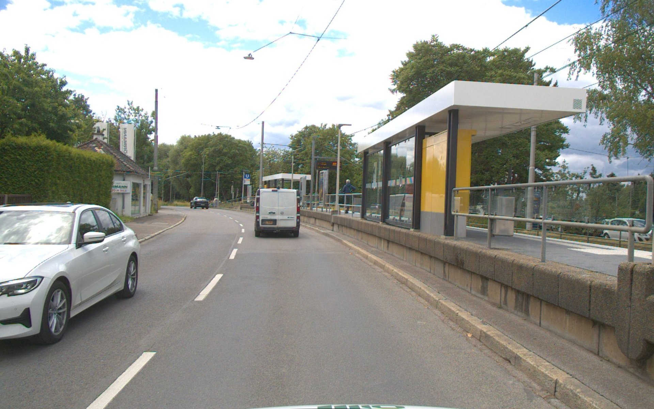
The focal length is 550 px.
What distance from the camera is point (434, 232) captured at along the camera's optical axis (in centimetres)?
1164

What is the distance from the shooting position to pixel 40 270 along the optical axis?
5801mm

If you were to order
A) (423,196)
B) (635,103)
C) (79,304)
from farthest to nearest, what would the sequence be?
(635,103) > (423,196) > (79,304)

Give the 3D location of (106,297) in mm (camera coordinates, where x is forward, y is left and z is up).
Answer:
(7567, 3111, -1258)

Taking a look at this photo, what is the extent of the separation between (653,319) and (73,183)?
1872 centimetres

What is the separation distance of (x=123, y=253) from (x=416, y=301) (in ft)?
14.8

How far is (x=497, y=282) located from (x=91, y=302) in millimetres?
5385

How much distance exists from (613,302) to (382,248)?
1128cm

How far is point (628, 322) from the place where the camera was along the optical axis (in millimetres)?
4524

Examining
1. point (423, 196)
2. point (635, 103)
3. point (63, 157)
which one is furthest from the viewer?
point (635, 103)

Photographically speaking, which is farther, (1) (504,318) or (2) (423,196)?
(2) (423,196)

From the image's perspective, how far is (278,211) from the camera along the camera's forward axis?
21912 millimetres

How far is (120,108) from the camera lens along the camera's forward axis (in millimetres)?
67606

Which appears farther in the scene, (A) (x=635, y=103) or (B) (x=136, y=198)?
(B) (x=136, y=198)

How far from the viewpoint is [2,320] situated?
580cm

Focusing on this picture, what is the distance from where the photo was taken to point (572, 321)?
5.61 m

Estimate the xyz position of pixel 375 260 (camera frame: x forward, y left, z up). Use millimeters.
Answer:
(13963, -1105, -1430)

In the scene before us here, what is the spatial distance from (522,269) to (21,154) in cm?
1542

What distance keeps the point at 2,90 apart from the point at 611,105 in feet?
87.8

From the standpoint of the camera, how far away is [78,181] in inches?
767

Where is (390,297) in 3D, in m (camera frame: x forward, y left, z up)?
(9.09, -0.96, -1.52)

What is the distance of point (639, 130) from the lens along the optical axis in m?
24.1

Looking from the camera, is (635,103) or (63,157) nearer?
(63,157)
